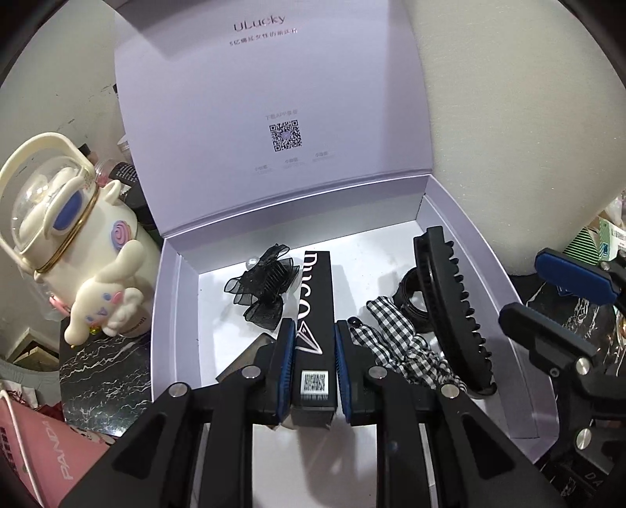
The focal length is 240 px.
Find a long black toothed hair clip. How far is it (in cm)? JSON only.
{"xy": [461, 342], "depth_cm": 11.4}
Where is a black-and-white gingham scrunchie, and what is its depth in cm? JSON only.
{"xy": [401, 350], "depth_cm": 13.1}
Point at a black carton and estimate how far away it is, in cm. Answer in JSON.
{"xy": [313, 392], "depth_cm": 8.6}
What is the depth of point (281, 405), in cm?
6.9
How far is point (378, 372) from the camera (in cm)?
7.8
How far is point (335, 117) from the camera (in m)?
0.138
